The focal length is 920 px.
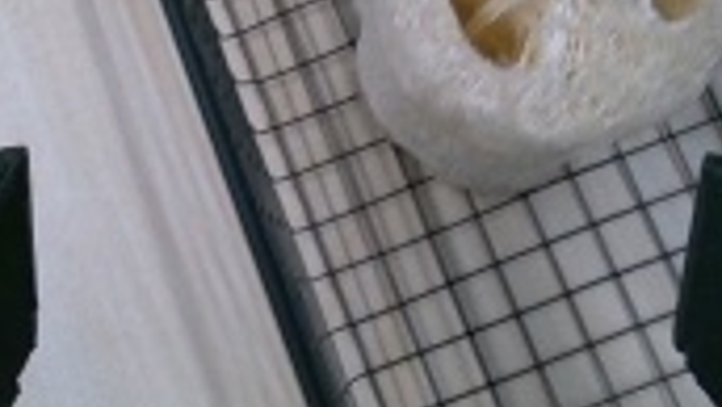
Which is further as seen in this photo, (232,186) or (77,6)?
(77,6)

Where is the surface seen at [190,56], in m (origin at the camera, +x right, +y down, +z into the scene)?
(-0.029, -0.025, 0.154)

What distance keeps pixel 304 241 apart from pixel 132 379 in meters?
0.056

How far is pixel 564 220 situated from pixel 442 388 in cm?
5.1

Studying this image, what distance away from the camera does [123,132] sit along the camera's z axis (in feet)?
0.770

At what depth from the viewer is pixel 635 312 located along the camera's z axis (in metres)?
0.228

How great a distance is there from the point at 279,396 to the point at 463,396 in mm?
45

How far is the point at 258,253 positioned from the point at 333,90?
93 mm

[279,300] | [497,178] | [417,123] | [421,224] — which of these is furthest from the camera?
[421,224]

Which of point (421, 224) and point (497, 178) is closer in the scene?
point (497, 178)

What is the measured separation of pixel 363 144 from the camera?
233 mm

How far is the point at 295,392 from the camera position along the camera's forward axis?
22.8 cm

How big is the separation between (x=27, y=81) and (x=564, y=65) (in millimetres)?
147

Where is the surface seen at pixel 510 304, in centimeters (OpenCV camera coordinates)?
(3.5, 2.4, 22.8)

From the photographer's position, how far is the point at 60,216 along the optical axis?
0.233 m

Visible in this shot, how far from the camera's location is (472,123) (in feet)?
0.529

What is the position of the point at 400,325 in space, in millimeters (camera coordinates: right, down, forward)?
(9, 29, 229)

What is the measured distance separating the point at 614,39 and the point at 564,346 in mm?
94

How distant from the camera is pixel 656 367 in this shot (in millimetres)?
226

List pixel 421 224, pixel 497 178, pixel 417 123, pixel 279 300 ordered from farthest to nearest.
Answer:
pixel 421 224 → pixel 497 178 → pixel 417 123 → pixel 279 300

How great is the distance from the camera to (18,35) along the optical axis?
0.238m

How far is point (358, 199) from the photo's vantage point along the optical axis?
0.759 ft

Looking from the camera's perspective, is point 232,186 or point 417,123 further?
point 417,123
